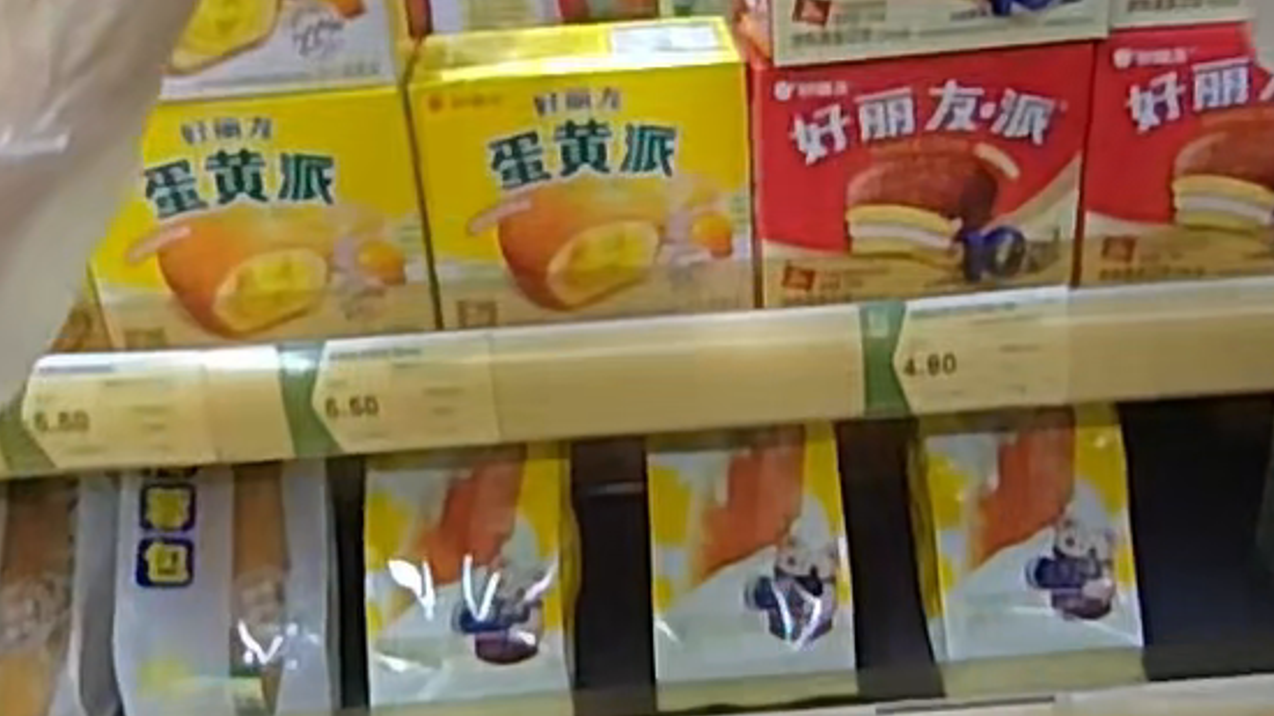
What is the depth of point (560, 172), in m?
0.450
